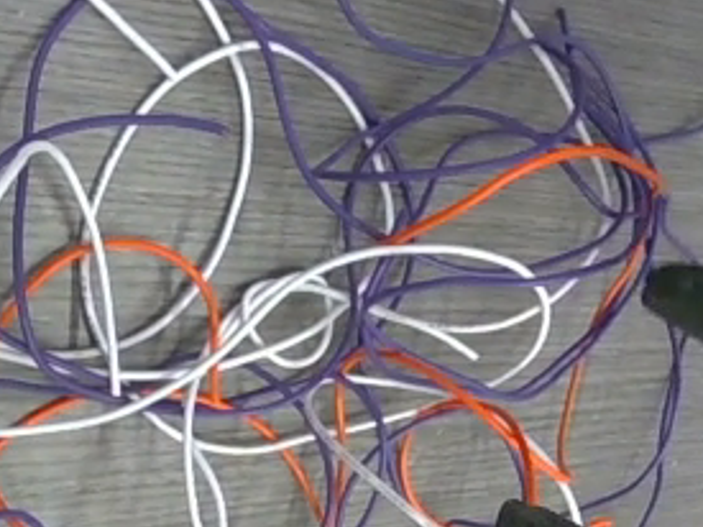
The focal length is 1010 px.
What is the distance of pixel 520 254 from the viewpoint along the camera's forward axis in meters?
0.29

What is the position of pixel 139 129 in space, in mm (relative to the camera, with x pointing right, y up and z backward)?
(-44, 28, -211)

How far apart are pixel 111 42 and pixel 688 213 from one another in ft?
0.65

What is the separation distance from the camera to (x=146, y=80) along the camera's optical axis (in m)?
0.21

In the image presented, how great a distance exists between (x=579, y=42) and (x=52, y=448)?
17.2 cm

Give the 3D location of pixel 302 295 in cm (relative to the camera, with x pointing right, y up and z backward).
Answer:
(-1.2, -0.8, -24.5)

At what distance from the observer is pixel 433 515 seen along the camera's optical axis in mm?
291

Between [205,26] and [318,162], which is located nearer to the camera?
[205,26]

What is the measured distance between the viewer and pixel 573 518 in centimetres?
31.5

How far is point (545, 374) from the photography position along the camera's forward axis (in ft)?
0.94

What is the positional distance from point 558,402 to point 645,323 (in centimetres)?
4.0

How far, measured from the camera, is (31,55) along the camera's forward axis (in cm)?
19.4

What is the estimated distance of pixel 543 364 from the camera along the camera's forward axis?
0.998 ft

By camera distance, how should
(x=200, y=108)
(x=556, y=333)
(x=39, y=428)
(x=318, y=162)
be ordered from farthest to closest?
1. (x=556, y=333)
2. (x=318, y=162)
3. (x=200, y=108)
4. (x=39, y=428)

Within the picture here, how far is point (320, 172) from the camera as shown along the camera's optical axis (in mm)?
237

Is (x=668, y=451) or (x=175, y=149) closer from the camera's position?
(x=175, y=149)

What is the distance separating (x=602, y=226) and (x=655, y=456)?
89mm

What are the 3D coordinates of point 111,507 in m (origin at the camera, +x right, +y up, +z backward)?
(-0.056, -0.057, -0.226)

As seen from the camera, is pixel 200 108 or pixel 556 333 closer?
pixel 200 108

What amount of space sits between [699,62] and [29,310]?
0.21m

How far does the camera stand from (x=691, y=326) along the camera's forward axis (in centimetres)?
18.3

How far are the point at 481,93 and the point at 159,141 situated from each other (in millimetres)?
91

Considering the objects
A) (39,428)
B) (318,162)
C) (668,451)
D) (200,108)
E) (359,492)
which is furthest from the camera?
(668,451)
